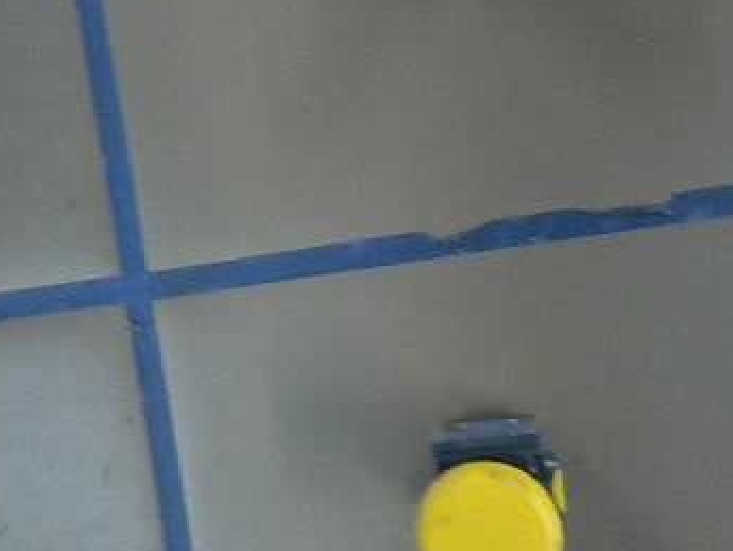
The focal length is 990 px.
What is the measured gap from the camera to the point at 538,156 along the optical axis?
1.057 feet

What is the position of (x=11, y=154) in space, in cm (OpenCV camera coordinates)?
(-12.7, -4.3, 35.4)

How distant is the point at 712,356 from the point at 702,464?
36mm

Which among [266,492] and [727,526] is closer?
[727,526]

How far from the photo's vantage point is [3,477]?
366 millimetres

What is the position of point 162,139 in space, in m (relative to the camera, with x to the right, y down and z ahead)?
(-0.071, -0.047, 0.344)

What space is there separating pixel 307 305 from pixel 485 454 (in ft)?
0.263

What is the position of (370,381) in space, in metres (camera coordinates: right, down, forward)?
(0.001, 0.036, 0.339)

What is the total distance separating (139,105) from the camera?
0.344 m

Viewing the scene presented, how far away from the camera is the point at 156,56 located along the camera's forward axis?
1.120 ft

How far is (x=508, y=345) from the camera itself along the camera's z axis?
12.99 inches

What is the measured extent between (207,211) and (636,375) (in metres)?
0.155

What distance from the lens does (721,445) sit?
321 mm

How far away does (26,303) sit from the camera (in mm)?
357

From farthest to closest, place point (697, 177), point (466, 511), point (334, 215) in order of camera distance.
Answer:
1. point (334, 215)
2. point (697, 177)
3. point (466, 511)

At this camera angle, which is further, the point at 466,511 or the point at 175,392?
the point at 175,392

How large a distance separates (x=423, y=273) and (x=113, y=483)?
0.442ft

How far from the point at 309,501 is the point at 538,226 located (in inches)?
4.84

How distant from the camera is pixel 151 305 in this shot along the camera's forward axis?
0.350 metres

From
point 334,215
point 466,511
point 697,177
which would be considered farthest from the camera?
point 334,215

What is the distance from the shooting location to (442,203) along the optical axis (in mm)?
329

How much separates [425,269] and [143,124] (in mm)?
111
